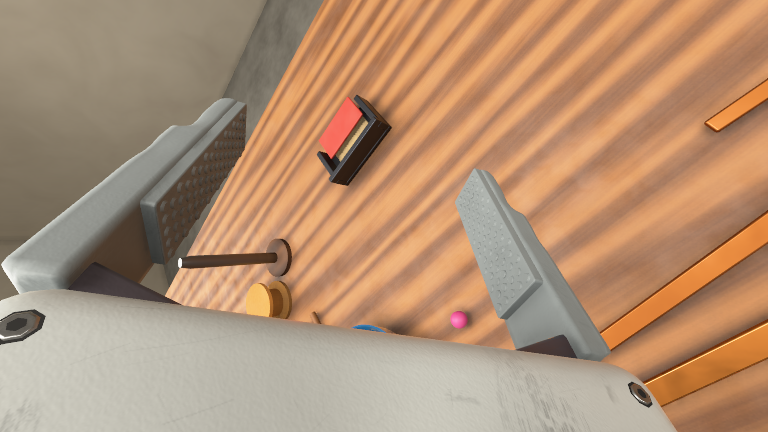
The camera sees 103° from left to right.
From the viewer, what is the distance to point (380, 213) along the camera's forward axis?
1.630 ft

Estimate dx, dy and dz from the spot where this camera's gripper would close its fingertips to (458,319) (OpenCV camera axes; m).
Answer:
(0.104, 0.158, 0.243)

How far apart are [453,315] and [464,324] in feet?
0.055

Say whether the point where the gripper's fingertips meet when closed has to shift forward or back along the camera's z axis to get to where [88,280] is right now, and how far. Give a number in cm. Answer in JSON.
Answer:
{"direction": "back", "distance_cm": 8.7}

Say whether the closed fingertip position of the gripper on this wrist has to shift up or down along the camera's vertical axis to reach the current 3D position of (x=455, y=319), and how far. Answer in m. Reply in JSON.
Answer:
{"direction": "down", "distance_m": 0.158}

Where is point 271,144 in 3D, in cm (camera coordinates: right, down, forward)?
(-25.7, -16.3, 69.8)

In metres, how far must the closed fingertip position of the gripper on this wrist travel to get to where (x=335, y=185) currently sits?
0.429

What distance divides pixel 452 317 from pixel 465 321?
0.017 m

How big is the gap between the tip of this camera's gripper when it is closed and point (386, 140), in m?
0.368

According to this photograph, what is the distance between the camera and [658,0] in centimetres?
30.3

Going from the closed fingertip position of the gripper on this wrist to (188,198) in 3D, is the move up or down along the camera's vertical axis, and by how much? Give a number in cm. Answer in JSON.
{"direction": "down", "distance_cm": 2.2}

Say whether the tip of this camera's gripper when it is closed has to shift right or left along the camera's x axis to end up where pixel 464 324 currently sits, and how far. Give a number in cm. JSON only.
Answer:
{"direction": "right", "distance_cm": 11.1}

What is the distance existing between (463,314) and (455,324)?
1.6 centimetres

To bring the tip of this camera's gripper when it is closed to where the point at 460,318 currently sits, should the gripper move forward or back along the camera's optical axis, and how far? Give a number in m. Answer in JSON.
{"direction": "forward", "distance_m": 0.243}

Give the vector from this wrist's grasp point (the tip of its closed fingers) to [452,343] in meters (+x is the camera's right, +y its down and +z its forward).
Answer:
(0.022, 0.049, -0.089)

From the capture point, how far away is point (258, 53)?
90.39 inches

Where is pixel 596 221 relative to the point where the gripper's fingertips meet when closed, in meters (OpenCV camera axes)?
(0.234, 0.032, 0.180)

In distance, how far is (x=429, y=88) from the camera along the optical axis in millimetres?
456

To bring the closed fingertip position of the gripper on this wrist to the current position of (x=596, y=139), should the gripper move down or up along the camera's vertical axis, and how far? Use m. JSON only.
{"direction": "up", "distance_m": 0.055}

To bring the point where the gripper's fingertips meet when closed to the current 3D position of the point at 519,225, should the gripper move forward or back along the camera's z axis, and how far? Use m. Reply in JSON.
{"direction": "back", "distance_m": 0.027}
